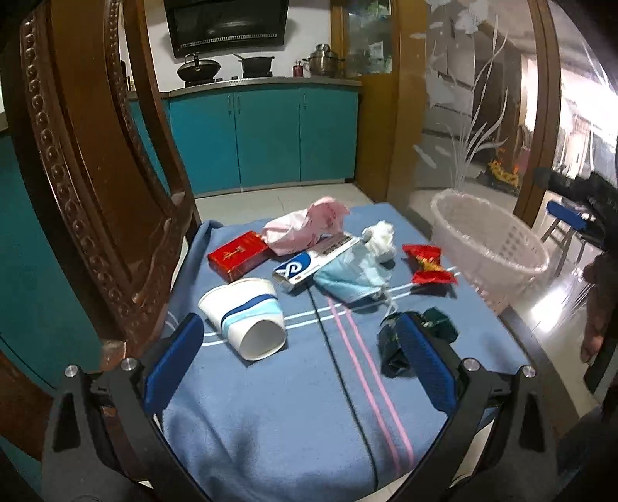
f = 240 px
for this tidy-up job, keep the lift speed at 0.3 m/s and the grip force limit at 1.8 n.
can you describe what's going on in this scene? a gripper is reaching over a surface covered in blue striped cloth, with a paper cup on its side, crumpled tissues, wrappers and small boxes scattered on it. a pale plastic basket stands next to it on the right. behind it there's a kitchen with teal cabinets and pans on the counter.
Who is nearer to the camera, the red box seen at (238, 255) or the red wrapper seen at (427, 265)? red wrapper
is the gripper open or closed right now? it's open
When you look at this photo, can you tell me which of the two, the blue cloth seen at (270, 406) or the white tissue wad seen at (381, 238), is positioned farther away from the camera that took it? white tissue wad
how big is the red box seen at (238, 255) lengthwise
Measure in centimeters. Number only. 8.3
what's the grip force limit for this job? the grip force limit is 1.8 n.
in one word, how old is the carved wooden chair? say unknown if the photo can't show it unknown
